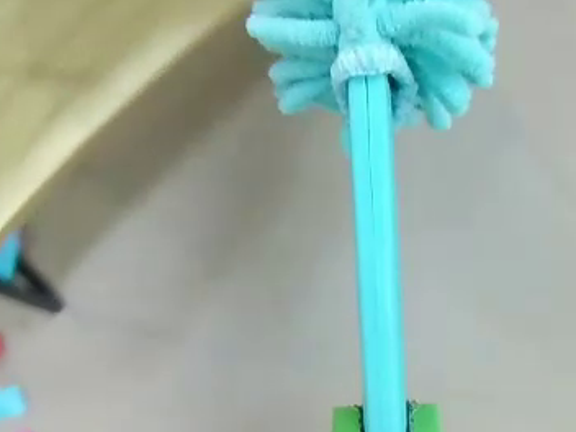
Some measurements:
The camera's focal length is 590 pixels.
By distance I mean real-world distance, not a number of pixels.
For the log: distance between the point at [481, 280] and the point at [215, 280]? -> ~20.5 centimetres
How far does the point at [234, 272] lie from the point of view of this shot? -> ~43.5 centimetres
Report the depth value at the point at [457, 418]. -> ~41.6 centimetres
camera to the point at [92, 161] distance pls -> ~45.1 centimetres
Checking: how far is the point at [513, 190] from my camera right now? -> ~46.5 centimetres
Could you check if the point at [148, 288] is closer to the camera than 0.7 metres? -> yes
